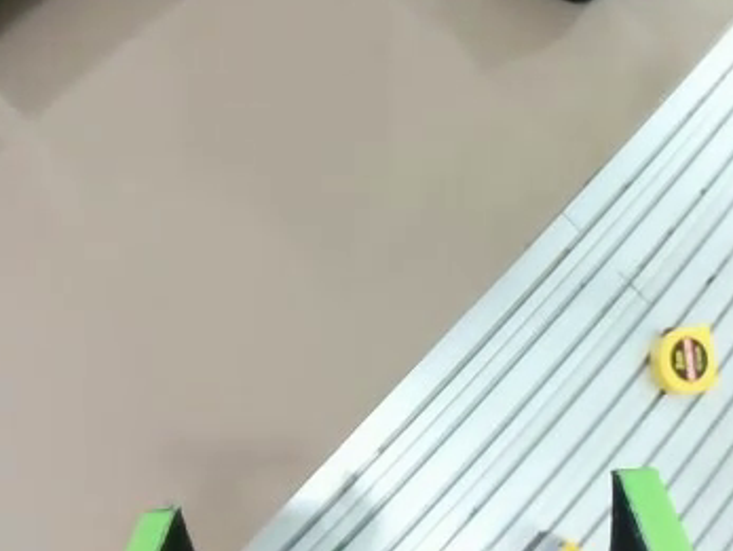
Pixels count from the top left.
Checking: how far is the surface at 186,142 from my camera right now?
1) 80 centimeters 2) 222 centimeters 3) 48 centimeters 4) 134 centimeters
3) 48 centimeters
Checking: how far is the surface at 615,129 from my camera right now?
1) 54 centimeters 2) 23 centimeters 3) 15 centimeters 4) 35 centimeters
1) 54 centimeters
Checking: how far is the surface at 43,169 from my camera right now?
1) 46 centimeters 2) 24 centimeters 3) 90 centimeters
1) 46 centimeters
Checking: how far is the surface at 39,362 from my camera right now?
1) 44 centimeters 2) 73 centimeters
1) 44 centimeters
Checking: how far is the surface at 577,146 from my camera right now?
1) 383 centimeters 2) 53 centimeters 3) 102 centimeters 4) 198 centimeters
2) 53 centimeters
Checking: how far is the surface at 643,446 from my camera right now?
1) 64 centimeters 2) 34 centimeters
1) 64 centimeters
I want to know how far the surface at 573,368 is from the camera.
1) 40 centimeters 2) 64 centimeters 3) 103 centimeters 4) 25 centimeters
2) 64 centimeters
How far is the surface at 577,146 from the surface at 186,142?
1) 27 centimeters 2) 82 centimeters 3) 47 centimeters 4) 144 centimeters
1) 27 centimeters
